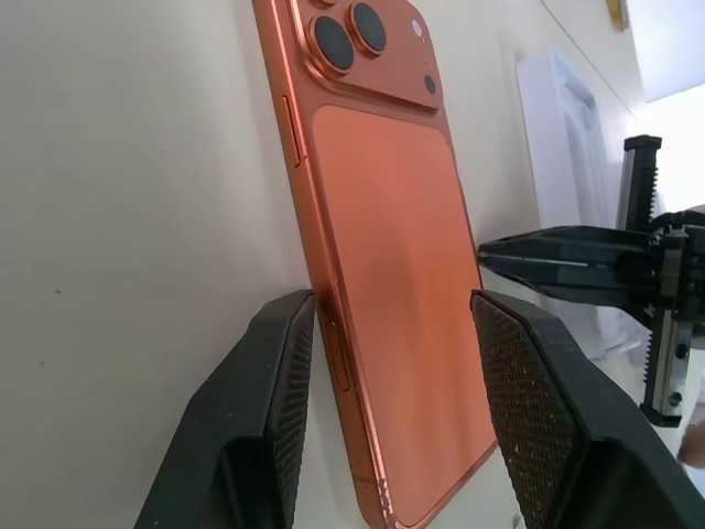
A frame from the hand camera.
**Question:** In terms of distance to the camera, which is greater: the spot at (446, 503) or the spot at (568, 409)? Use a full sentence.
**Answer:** Out of the spot at (446, 503) and the spot at (568, 409), the one further from the camera is the spot at (446, 503).

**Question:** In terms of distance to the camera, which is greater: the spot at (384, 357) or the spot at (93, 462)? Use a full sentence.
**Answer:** Out of the spot at (384, 357) and the spot at (93, 462), the one further from the camera is the spot at (384, 357).

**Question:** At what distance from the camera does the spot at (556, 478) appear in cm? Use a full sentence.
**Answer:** The spot at (556, 478) lies at roughly 6.2 centimeters from the camera.

